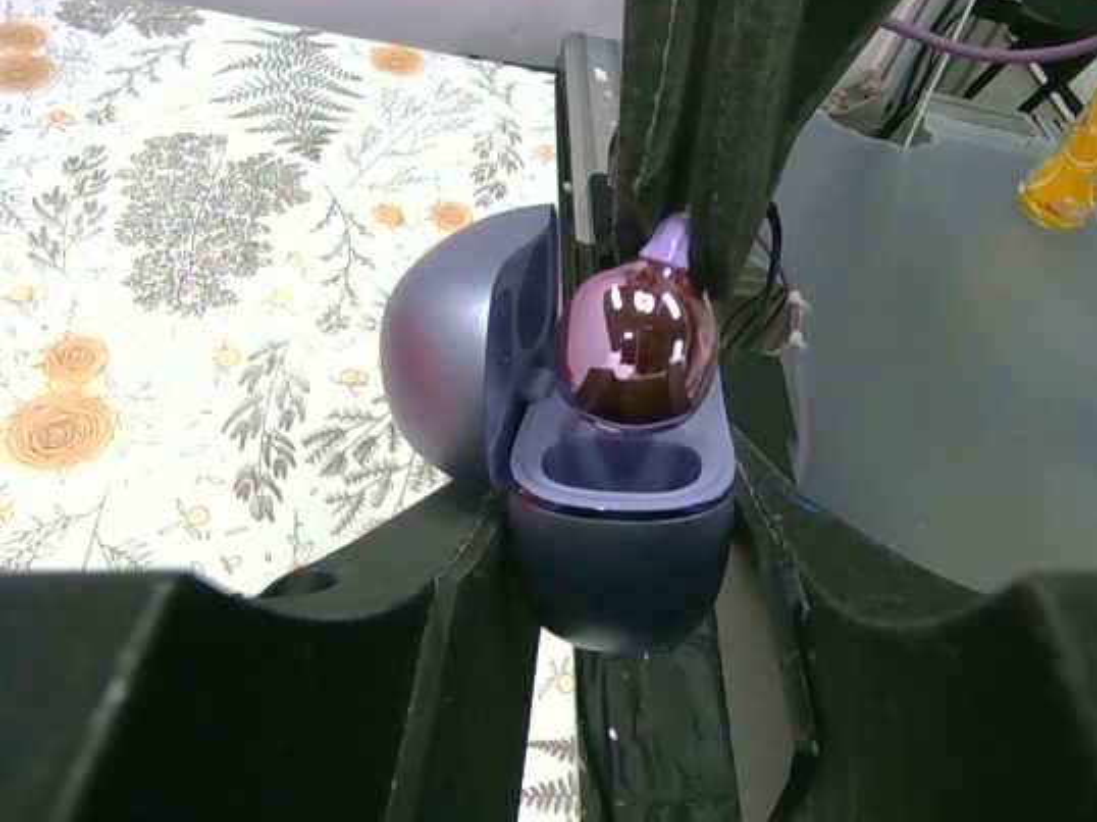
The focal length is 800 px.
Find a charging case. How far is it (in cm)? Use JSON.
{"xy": [618, 517], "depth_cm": 8.5}
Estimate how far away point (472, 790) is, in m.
0.080
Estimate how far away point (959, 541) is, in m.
0.457
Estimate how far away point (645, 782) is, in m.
0.331
